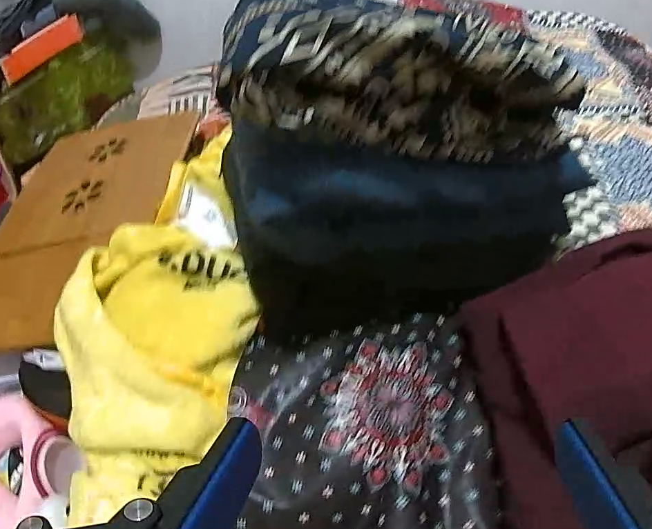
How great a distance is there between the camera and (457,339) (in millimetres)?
287

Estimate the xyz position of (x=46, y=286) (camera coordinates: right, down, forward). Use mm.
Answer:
(-354, 16, 448)

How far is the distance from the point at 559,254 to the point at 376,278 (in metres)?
0.154

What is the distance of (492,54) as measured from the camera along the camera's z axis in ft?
0.588

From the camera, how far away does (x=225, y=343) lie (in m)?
0.285

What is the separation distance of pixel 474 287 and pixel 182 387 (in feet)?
0.706

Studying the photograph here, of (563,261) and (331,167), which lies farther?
(563,261)

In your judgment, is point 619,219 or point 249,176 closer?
point 249,176

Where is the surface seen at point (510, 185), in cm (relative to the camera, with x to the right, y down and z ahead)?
(11.1, -5.1, 24.1)

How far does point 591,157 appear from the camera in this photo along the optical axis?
14.79 inches

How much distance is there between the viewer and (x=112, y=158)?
0.642 meters

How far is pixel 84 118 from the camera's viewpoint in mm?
1183

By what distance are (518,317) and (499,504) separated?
118 mm

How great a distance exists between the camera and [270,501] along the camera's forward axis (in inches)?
8.61

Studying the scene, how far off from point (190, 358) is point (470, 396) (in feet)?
0.625

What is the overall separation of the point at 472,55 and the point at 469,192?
0.276 feet

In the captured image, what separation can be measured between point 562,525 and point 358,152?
8.66 inches

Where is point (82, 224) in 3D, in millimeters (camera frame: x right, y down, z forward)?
(-342, -63, 521)

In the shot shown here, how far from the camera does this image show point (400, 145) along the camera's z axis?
0.222 m

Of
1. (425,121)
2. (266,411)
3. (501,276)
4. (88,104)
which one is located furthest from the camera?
(88,104)

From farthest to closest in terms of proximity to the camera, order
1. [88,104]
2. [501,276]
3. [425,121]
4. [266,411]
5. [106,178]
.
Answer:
[88,104]
[106,178]
[501,276]
[266,411]
[425,121]

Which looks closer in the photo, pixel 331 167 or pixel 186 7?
pixel 331 167

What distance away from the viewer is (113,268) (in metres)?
0.377
